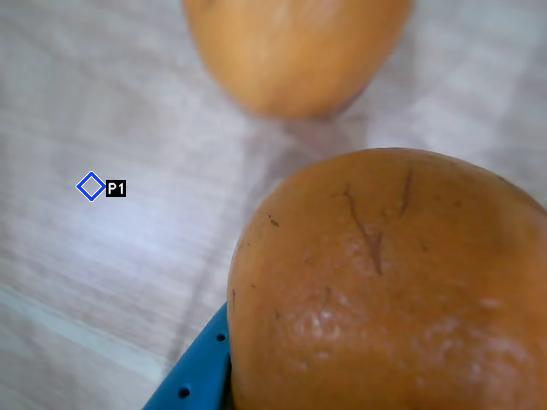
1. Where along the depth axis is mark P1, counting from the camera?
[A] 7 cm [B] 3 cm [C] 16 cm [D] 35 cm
C
